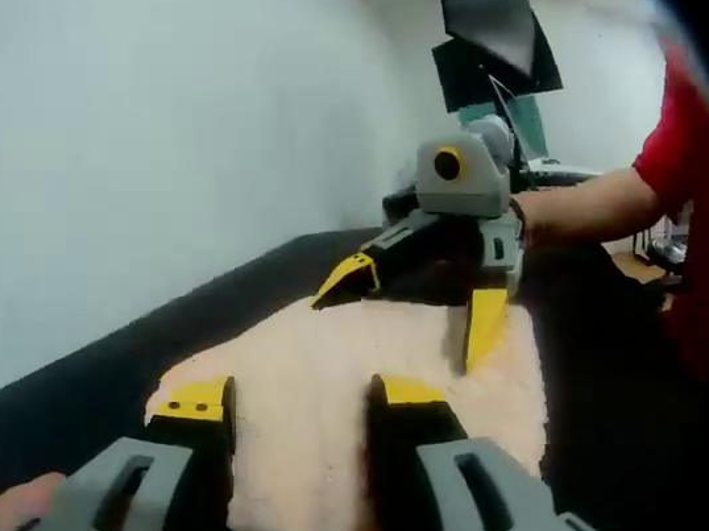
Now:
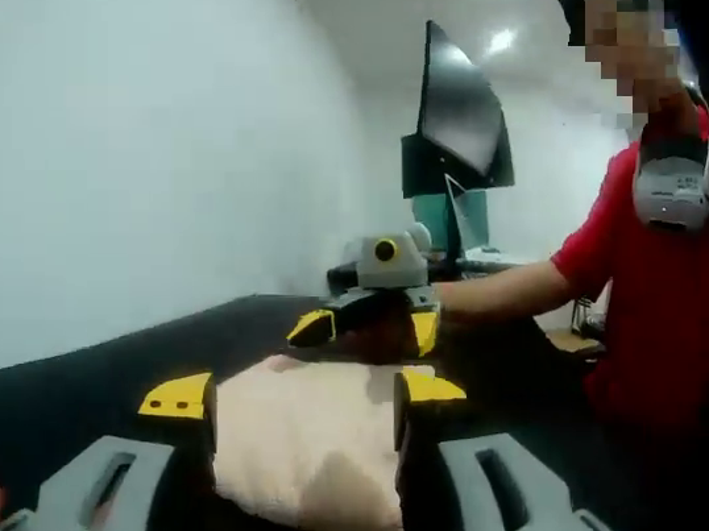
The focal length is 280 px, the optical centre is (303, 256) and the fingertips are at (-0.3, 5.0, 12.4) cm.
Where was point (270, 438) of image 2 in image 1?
[298, 423]
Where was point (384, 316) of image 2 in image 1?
[456, 248]
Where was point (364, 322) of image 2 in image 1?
[423, 260]
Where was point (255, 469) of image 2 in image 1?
[278, 466]
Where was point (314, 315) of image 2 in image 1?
[349, 266]
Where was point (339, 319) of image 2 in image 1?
[384, 265]
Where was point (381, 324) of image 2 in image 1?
[454, 256]
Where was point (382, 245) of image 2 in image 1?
[443, 157]
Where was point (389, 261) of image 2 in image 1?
[454, 180]
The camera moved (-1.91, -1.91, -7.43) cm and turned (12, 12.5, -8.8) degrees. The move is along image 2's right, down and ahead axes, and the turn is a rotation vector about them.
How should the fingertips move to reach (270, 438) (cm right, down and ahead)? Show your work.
Match in image 1: (298, 423)
Lens distortion: too large to triangulate
Depth by eye ≈ 18.1 cm
Right of the camera ≈ -2.5 cm
Down from the camera ≈ 14.0 cm
Offset = (right, down, depth) − fingertips = (-2.5, 14.0, 18.1) − (-0.3, 5.0, 12.4) = (-2.2, 9.0, 5.7) cm
Between the fingers? no
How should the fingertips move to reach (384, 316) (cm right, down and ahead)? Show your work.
Match in image 1: (456, 248)
Lens distortion: too large to triangulate
Depth by eye ≈ 32.0 cm
Right of the camera ≈ 9.6 cm
Down from the camera ≈ 7.3 cm
Offset = (right, down, depth) − fingertips = (9.6, 7.3, 32.0) − (-0.3, 5.0, 12.4) = (9.9, 2.3, 19.6) cm
Between the fingers? no
